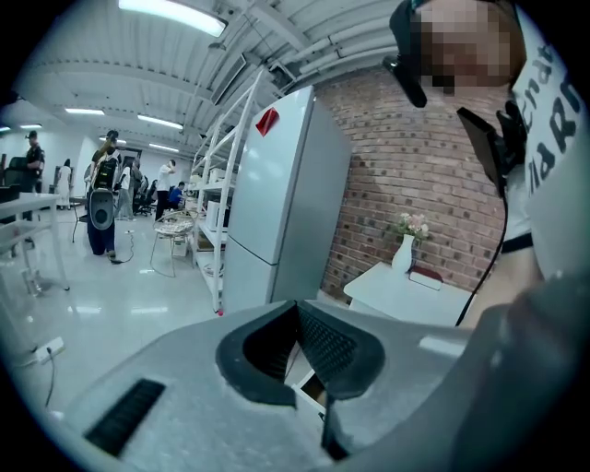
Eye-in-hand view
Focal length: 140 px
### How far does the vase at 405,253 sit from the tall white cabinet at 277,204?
Approximately 27.5 inches.

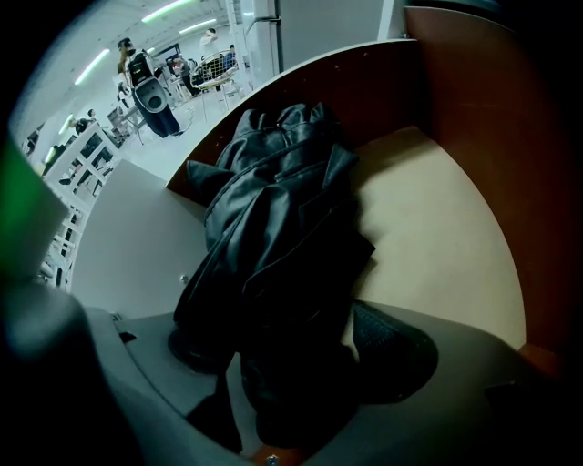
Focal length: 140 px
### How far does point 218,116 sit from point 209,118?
Approximately 5.3 inches.

